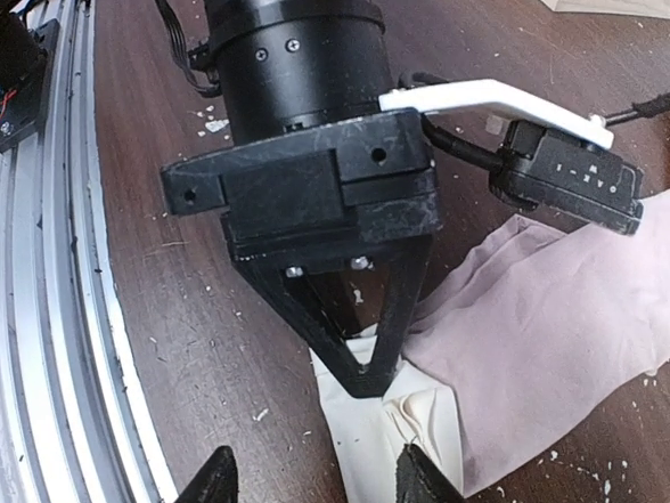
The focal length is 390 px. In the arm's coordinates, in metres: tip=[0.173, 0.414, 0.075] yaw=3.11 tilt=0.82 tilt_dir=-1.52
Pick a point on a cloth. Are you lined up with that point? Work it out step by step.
Cloth: pixel (549, 317)
Where the gripper would land if it went straight down: (330, 448)
Gap right in the picture ≈ 0.106 m
Gap up in the picture ≈ 0.048 m
Picture right, in the arm's axes = (cos(yaw), sin(yaw)) = (cos(3.11), sin(3.11)) = (-1.000, 0.032)
Picture up, in the arm's axes = (-sin(yaw), cos(yaw)) = (-0.032, -1.000)
Move = gap right × picture right + gap up × picture up = 0.106 × (-1.000, 0.032) + 0.048 × (-0.032, -1.000) = (-0.108, -0.045) m
New position = tip + move = (0.173, 0.414) + (-0.108, -0.045) = (0.065, 0.369) m
Length of the move = √((-0.108)² + (-0.045)²) = 0.117 m
Lined up (within 0.02 m)? 0.117 ≥ 0.02, so no
